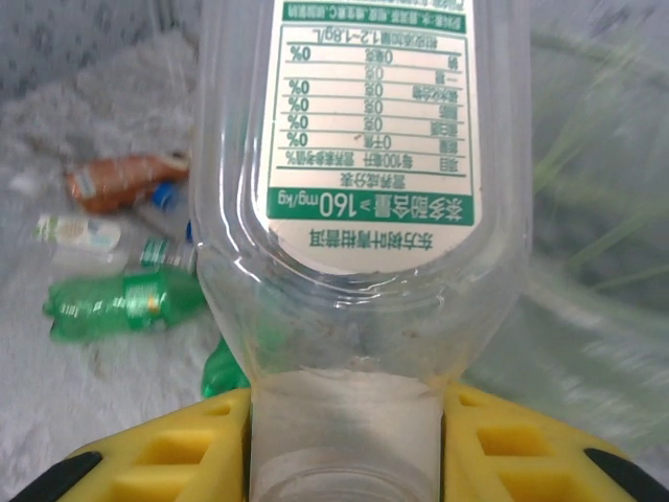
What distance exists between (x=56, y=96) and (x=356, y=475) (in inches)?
28.93

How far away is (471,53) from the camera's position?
80 millimetres

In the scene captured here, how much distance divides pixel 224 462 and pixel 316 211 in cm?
4.3

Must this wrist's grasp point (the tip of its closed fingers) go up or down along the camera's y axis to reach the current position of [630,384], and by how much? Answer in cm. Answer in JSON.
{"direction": "down", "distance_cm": 7.2}

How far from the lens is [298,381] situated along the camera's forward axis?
74 millimetres

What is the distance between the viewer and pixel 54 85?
62.1 centimetres

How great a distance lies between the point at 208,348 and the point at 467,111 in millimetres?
389

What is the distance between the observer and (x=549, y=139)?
355 millimetres

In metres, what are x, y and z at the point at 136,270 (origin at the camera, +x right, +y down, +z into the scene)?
(-0.203, 0.019, 0.414)

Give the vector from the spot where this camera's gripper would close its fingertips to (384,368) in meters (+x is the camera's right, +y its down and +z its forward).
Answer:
(0.008, -0.014, -0.020)

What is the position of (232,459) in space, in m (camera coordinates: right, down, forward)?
(-0.017, 0.033, 0.065)

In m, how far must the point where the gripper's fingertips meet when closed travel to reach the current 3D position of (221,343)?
0.30

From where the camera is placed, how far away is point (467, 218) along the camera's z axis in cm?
7.5

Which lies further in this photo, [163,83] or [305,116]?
[163,83]

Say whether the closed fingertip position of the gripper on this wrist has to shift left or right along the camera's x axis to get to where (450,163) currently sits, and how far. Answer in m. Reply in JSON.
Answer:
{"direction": "right", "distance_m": 0.020}

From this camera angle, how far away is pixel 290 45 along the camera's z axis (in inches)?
3.05

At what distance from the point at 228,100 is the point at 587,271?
0.40 meters

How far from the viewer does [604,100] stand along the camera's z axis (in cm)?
31.6

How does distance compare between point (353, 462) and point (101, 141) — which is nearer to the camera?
point (353, 462)

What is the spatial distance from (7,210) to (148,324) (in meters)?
0.26

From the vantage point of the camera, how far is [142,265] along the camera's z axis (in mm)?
415

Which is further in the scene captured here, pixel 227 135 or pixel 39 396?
pixel 39 396

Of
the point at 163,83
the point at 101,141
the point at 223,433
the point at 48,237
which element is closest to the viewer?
the point at 223,433

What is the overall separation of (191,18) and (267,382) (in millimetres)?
894

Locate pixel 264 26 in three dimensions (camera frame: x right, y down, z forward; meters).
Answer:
(-0.014, -0.044, 0.079)

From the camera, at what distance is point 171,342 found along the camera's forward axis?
411 mm

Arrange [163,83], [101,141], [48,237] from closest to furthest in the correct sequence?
[48,237], [101,141], [163,83]
